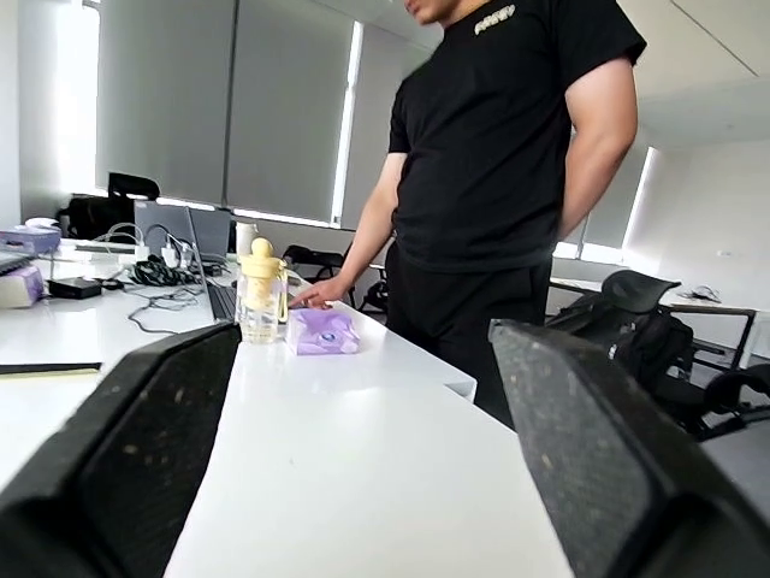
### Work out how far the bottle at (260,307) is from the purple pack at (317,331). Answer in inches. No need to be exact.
4 in.

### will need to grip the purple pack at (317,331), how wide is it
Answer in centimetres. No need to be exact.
8 cm.

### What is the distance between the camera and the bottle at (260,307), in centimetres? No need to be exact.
64 cm.

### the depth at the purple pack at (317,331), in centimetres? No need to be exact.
64 cm.

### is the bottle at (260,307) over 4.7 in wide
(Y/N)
N.

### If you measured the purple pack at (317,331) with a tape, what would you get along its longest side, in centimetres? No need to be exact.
12 cm.

